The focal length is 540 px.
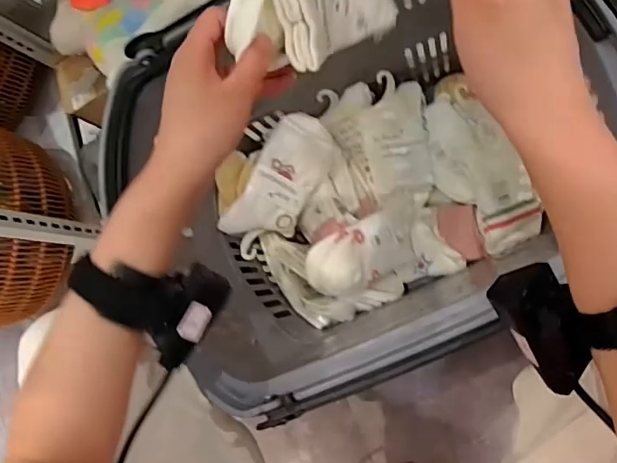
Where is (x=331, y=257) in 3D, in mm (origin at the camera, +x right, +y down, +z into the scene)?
(26, 30, 621)

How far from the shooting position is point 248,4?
0.999ft

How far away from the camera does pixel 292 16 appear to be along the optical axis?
309 mm

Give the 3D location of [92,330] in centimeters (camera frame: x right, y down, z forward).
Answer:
(-12.7, 5.7, 29.1)

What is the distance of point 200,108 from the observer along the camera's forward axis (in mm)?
306

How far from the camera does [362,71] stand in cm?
65.9

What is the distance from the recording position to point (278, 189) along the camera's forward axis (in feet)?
2.187

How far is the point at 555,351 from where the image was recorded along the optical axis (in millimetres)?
238

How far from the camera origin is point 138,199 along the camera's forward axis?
30.5 centimetres

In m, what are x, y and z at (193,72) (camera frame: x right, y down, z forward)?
(-0.072, -0.095, 0.310)

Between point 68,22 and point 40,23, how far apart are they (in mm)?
171

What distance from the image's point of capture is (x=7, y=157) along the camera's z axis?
645 millimetres

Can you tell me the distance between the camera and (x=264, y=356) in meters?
0.526
